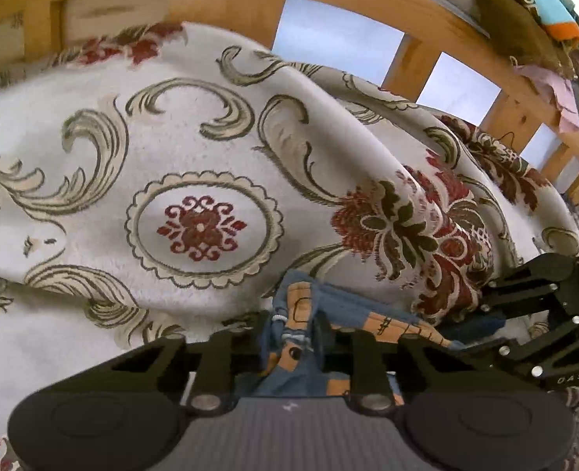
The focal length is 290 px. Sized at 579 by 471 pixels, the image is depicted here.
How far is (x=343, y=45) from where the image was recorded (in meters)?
0.273

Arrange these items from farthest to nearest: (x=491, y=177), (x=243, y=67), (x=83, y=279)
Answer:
(x=491, y=177)
(x=243, y=67)
(x=83, y=279)

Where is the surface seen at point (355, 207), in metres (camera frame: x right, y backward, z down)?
(0.039, -0.169, -0.017)

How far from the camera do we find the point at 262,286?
15.4 cm

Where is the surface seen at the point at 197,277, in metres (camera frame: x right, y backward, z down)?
(-0.048, -0.144, 0.021)

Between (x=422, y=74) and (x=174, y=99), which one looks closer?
(x=174, y=99)

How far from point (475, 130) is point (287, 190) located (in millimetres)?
241

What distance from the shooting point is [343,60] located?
11.37 inches

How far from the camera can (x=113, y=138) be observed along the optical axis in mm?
133

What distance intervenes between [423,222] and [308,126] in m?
0.084

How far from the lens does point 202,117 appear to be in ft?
0.505

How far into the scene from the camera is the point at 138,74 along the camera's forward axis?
144 millimetres

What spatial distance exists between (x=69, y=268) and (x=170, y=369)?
10.9cm

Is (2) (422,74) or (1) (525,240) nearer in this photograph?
(1) (525,240)

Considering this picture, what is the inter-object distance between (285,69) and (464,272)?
0.164 m

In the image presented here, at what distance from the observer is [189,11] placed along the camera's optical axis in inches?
8.37

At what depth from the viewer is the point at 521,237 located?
20.8 cm

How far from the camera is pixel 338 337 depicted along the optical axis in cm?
10.5

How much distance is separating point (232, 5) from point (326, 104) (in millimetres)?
186

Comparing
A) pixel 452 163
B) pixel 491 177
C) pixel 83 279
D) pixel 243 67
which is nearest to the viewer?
pixel 83 279

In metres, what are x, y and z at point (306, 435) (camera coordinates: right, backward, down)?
(0.003, -0.046, 0.038)

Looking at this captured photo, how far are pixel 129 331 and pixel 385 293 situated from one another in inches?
6.09

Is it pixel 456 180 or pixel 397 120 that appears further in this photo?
pixel 397 120
